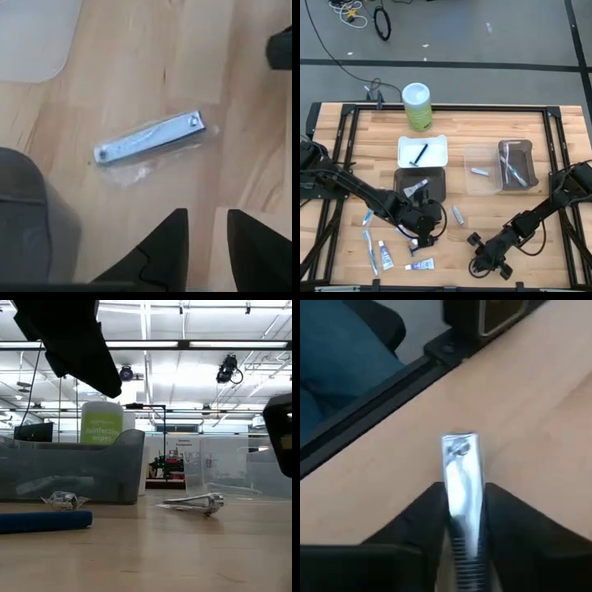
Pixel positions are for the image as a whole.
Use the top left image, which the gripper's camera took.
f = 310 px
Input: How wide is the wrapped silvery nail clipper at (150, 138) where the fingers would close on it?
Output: 1.3 inches.
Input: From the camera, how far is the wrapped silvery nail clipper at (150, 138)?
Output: 8.6 inches.
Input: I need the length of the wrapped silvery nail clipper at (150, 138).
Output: 3.2 inches.
